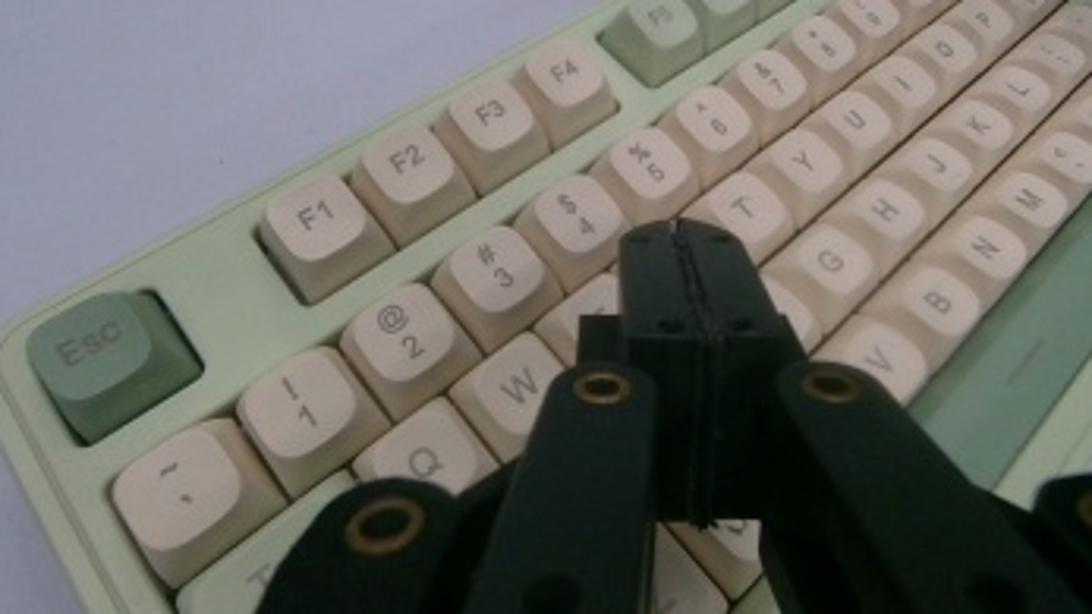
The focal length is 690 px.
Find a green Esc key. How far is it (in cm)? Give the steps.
Location: (111, 357)
Edges: (79, 307), (143, 408)
Size in pixels = sqrt((143 - 79)**2 + (408 - 307)**2) = 120 px
True size ~ 1.8 cm
Distance from the camera = focal length * true size / size in pixels = 690 * 1.8 / 120 = 10.3 cm
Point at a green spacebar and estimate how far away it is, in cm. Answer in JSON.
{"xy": [983, 404], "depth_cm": 12.2}
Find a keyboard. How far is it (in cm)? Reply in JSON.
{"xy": [926, 86], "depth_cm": 16.1}
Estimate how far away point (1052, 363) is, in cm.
12.9
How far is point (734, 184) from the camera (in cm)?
14.0
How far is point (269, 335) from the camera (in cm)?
11.8
